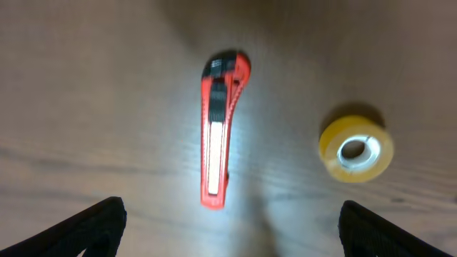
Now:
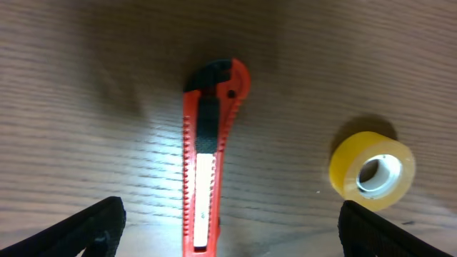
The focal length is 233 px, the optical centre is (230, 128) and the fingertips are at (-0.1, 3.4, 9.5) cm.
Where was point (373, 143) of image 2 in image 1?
[353, 125]
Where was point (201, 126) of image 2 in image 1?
[212, 106]
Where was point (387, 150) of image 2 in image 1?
[367, 132]
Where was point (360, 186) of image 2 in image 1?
[341, 162]
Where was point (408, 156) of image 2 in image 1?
[386, 140]
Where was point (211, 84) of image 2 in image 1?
[220, 75]
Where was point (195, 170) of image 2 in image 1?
[209, 136]
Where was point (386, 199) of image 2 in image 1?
[364, 175]
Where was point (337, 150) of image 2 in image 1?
[325, 130]
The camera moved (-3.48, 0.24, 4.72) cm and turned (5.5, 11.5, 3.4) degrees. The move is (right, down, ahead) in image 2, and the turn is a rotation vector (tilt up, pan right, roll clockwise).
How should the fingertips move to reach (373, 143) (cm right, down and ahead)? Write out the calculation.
In image 1: (353, 125)
Lens distortion: small
With the camera's turn undone = (353, 125) rotated by (-5.5, -11.5, -3.4) degrees = (299, 141)
Shift in x = 299 - 373 = -74 px
Pixels from centre = 299 - 230 = 69 px
Depth = (focal length · move right - pixels from centre · move ahead) / shift = (233 · (-3.48) - 69 · 4.72) / (-74) = (-810.84 - 325.68) / (-74) = -1136.52 / (-74) = 15.4 cm
Right of the camera ≈ 9.6 cm
Down from the camera ≈ 0.9 cm
From the fingertips = (right, down, depth) - fingertips = (9.6, 0.9, 15.4) - (-0.1, 3.4, 9.5) = (9.7, -2.5, 5.9) cm
Would closing now pinch that exact spot? no
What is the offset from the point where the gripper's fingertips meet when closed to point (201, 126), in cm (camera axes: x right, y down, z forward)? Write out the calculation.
In image 1: (212, 106)
Lens distortion: small
With the camera's turn undone = (212, 106) rotated by (-5.5, -11.5, -3.4) degrees = (163, 131)
Shift in x = 163 - 201 = -38 px
Pixels from centre = 163 - 230 = -67 px
Depth = (focal length · move right - pixels from centre · move ahead) / shift = (233 · (-3.48) - (-67) · 4.72) / (-38) = (-810.84 - (-316.24)) / (-38) = -494.6 / (-38) = 13.0 cm
Right of the camera = (x - centre x) · depth / focal length = (201 - 230) · 13.0 / 233 = -1.6 cm
Down from the camera = (y - centre y) · depth / focal length = (126 - 128) · 13.0 / 233 = -0.1 cm
From the fingertips = (right, down, depth) - fingertips = (-1.6, -0.1, 13.0) - (-0.1, 3.4, 9.5) = (-1.5, -3.5, 3.5) cm
Would closing now pinch that exact spot? no
